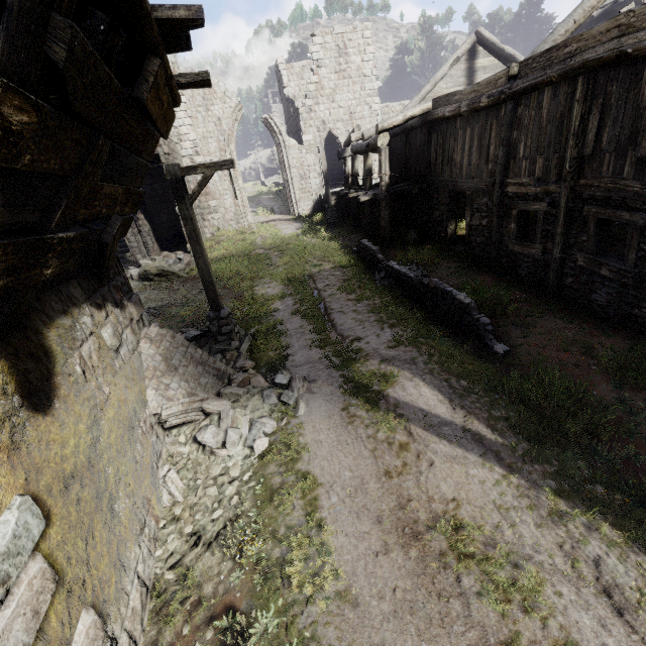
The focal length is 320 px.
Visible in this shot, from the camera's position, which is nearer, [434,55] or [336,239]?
[336,239]

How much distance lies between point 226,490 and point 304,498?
4.43ft

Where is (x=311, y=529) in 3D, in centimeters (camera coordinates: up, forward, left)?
(-276, 432, 16)

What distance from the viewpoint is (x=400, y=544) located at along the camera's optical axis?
400cm

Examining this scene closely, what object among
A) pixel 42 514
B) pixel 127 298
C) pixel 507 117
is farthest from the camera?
pixel 507 117

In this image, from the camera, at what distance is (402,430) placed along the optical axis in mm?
5520

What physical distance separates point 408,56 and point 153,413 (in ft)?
214

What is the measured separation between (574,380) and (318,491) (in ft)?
17.1

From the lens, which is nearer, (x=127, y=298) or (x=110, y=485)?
(x=110, y=485)

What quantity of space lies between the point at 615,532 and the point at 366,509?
2.89 metres

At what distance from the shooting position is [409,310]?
9.21 metres

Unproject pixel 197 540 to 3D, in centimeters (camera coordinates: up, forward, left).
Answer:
(-308, 457, 178)

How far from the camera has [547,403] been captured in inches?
208

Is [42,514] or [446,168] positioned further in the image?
[446,168]

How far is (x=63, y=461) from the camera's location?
317cm

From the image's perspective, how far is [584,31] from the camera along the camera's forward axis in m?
6.99

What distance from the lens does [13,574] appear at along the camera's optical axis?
2.27 meters

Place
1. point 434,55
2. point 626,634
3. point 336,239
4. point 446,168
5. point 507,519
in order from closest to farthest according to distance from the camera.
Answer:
1. point 626,634
2. point 507,519
3. point 446,168
4. point 336,239
5. point 434,55

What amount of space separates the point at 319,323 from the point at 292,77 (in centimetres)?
2619

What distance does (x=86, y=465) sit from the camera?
138 inches

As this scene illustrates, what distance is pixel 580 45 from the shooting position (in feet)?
23.4

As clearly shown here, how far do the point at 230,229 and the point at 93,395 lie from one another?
21.7 m

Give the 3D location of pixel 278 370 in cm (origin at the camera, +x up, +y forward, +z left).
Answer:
(-112, 757, 105)
